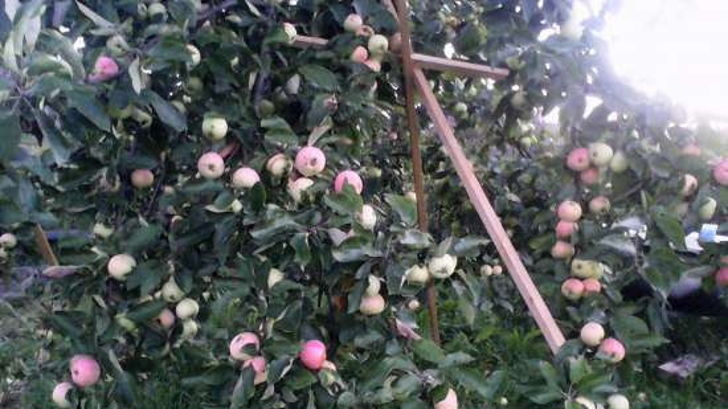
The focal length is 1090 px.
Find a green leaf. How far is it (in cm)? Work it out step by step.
Position in the image: (89, 107)
Edge pixels: (66, 91), (110, 127)
Apparent span = sqrt((110 - 66)^2 + (127 - 91)^2) = 57 px
Physical span: about 9.9 cm
Distance = focal length * physical span / apparent span = 1090 * 9.9 / 57 = 189.3 cm
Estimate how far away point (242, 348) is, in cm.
208.1
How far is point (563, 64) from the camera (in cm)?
235.4
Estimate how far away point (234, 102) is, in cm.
229.5
